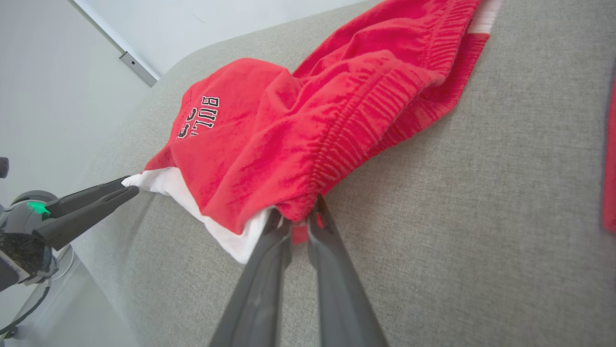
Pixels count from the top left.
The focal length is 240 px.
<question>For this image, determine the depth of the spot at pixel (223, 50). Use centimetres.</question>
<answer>41.9cm</answer>
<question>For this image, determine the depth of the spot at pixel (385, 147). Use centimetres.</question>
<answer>14.7cm</answer>
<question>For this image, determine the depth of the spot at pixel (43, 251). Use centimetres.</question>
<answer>18.3cm</answer>
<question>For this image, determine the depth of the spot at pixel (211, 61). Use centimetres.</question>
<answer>40.2cm</answer>
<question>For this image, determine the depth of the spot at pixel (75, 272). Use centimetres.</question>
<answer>89.6cm</answer>
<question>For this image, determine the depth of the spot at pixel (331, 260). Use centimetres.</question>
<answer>6.6cm</answer>
